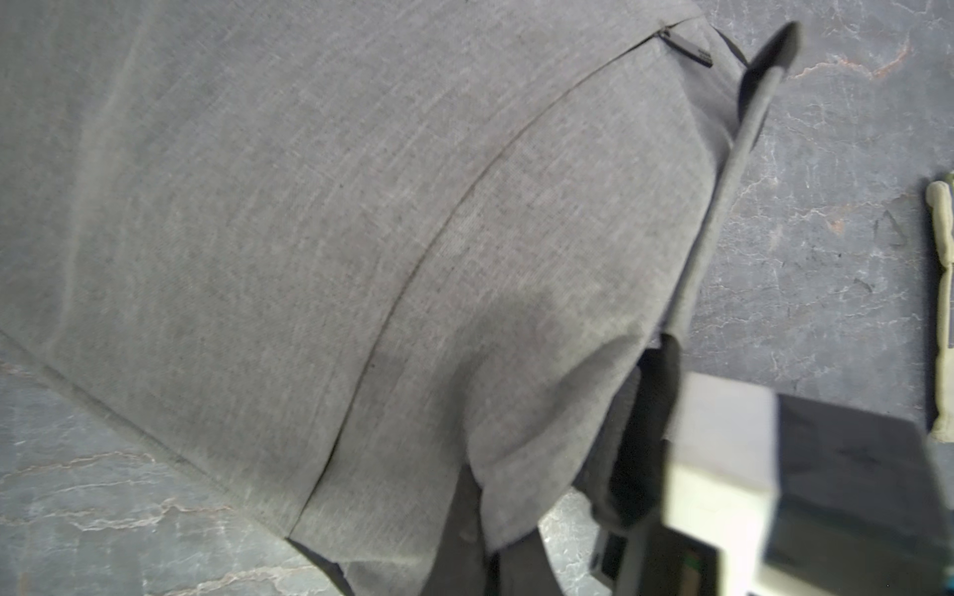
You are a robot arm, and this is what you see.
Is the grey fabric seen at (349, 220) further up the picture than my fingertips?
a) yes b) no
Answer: a) yes
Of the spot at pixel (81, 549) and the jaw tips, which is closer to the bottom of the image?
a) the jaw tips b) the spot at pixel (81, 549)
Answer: b) the spot at pixel (81, 549)
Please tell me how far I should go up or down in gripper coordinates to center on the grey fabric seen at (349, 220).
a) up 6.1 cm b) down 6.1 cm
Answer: a) up 6.1 cm
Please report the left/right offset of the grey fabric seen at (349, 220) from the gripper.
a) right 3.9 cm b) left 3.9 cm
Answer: b) left 3.9 cm
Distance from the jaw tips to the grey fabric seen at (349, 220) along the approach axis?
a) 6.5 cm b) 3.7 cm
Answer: b) 3.7 cm
